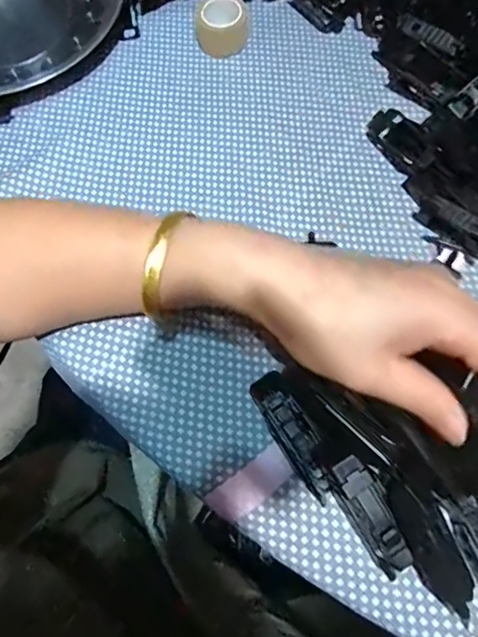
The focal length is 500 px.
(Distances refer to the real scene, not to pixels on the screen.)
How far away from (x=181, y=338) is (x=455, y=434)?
0.147m

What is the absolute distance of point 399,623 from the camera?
0.842ft

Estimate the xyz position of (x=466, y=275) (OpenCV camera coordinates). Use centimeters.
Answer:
(13.6, -2.7, 30.6)

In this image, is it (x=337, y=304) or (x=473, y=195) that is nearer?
(x=337, y=304)

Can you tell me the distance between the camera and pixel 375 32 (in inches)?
14.15

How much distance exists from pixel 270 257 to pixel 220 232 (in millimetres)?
27

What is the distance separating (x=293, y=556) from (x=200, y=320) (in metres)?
0.130

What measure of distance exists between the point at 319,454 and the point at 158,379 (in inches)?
3.76

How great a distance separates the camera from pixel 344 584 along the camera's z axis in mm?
260

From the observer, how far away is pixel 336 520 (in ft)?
0.878

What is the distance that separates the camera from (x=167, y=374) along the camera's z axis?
0.936 feet

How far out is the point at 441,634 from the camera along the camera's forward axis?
25.7cm

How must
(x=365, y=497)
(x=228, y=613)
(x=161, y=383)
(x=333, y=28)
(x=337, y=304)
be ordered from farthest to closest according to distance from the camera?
(x=228, y=613)
(x=333, y=28)
(x=161, y=383)
(x=365, y=497)
(x=337, y=304)

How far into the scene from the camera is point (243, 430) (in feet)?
0.916

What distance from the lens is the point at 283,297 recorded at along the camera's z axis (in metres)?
0.209

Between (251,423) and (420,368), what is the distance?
3.95 inches

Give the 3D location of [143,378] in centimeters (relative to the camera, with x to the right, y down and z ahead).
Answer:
(-5.5, 3.3, 28.4)

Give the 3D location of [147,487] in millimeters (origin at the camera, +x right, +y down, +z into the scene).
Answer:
(-87, 157, 483)

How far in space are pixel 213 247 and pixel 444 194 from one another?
17.3 cm

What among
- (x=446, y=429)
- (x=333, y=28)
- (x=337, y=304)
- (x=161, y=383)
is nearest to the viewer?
(x=337, y=304)

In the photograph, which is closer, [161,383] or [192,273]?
[192,273]

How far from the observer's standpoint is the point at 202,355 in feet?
0.950

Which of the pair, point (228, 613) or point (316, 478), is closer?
point (316, 478)
